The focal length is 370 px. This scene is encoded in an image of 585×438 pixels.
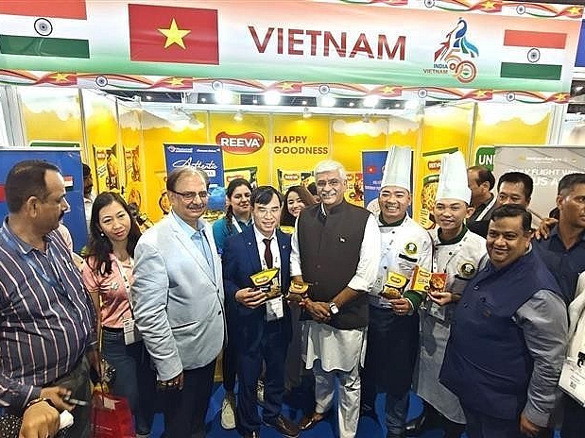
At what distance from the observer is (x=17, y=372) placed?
1.49 meters

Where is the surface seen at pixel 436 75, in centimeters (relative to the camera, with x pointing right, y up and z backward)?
(93, 93, -242)

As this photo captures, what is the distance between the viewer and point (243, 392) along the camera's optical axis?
235cm

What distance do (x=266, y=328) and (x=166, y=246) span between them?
868 mm

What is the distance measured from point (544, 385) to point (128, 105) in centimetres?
718

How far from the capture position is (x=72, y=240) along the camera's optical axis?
2.70 m

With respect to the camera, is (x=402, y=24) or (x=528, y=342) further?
(x=402, y=24)

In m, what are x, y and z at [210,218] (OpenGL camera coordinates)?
(-1.16, 0.01, -5.29)

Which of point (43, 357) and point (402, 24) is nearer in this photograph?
point (43, 357)

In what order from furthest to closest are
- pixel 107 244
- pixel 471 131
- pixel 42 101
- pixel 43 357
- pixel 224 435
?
pixel 471 131, pixel 42 101, pixel 224 435, pixel 107 244, pixel 43 357

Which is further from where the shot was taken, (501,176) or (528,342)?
(501,176)

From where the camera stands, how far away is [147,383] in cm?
224

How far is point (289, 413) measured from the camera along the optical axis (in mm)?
2844

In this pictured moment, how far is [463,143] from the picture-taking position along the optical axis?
16.1 ft

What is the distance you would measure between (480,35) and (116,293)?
2.71 m

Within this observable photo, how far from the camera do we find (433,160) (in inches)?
232

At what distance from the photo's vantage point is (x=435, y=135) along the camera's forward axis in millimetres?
5868

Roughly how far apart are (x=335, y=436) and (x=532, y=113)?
3413 millimetres

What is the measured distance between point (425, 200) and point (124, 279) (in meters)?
4.92

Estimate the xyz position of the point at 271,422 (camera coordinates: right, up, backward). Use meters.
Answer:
(-0.14, -1.37, -2.52)

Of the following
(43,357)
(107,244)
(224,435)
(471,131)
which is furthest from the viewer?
(471,131)

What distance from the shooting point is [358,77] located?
7.73ft

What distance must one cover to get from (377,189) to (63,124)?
3796 mm
